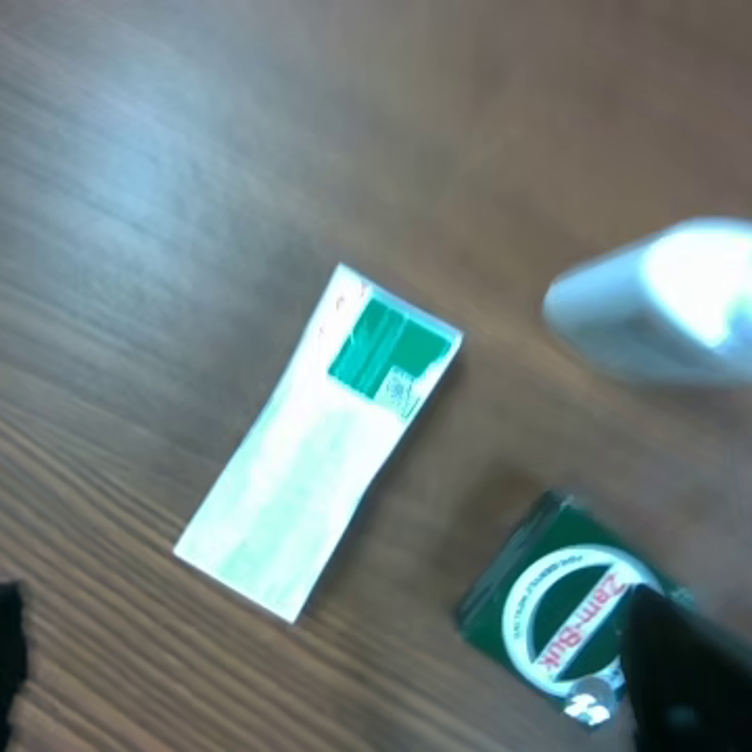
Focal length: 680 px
Question: Would the small white bottle at (732, 301) need a longer hook than the green packet at (542, 615) to pull it in to the camera?
Answer: no

Question: In standard image pixel coordinates, would the check x(the green packet at (542, 615)) > x(the small white bottle at (732, 301)) pass?
Answer: no

Question: After mirroring the image left-to-right, would the small white bottle at (732, 301) sit to the right or left of the green packet at (542, 615)?
Answer: left

Question: Someone says the green packet at (542, 615) is farther from the camera than the small white bottle at (732, 301). Are they right?
Answer: yes

